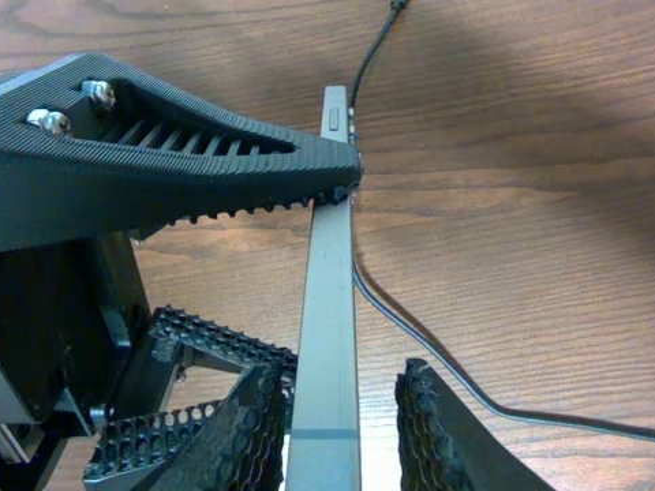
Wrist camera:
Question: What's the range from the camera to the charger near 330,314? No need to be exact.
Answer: 8 centimeters

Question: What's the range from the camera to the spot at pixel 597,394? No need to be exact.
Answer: 29 centimeters

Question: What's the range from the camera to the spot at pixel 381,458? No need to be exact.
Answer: 29 centimeters

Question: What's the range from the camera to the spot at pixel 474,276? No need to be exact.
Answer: 31 centimeters

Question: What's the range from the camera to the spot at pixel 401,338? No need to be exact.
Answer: 31 centimeters

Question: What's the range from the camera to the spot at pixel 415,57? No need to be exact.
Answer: 35 centimeters

